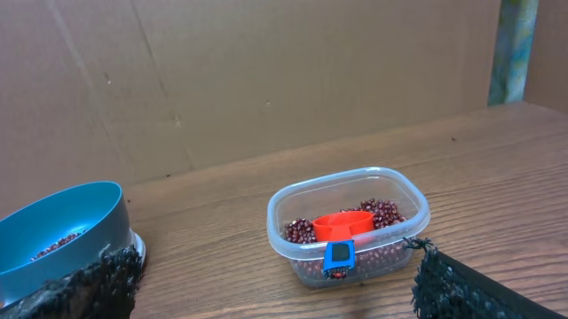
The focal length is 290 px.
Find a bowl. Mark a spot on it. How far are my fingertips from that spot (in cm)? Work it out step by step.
Where the fingertips would meet: at (281, 263), depth ≈ 9.5 cm
Bowl: at (312, 198), depth ≈ 35.4 cm
Forward = object depth - fingertip depth = 35.4 - 9.5 = 25.9 cm
Right of the fingertips ≈ 3.8 cm
Down from the fingertips ≈ 1.5 cm
Distance = √(forward² + right² + down²) = √(25.9² + 3.8² + 1.5²) = 26.2 cm
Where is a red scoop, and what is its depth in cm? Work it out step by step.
Location: (338, 226)
Opposite edges: (314, 230), (372, 222)
Size in pixels = √((372 - 314)² + (230 - 222)²) = 59 px
Real size ≈ 5.9 cm
Depth = focal length · real size / size in pixels = 290 · 5.9 / 59 = 29.0 cm
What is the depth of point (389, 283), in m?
0.289
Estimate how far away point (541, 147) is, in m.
0.447
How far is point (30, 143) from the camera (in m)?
0.593
